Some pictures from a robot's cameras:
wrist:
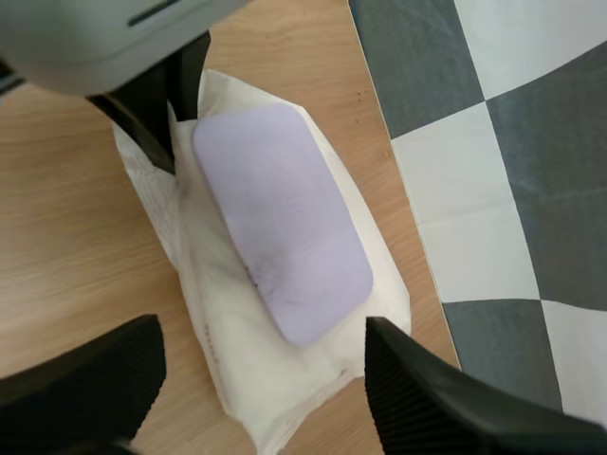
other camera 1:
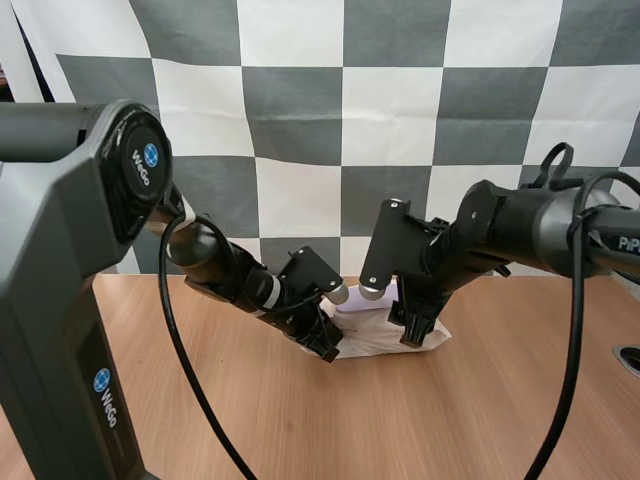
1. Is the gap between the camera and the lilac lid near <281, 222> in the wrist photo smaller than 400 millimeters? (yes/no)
Yes.
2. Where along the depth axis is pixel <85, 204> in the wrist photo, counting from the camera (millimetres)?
204 millimeters.
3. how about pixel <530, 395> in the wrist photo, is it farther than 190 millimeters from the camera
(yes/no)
Yes.
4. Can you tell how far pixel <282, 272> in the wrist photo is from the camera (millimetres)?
176 millimeters.
